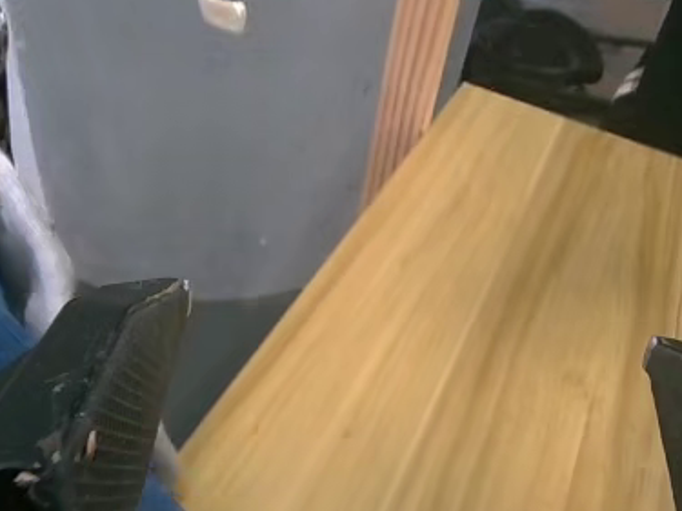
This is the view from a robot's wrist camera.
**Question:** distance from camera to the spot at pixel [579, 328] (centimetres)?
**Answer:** It's 41.1 cm away.

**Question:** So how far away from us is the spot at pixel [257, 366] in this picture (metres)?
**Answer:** About 0.375 m.

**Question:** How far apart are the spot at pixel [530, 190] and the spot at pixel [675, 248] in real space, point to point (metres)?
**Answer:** About 0.111 m.

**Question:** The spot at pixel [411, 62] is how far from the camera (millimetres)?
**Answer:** That's 543 mm.

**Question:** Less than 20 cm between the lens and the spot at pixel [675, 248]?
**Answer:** No.

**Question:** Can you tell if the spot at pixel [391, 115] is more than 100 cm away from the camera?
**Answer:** No.

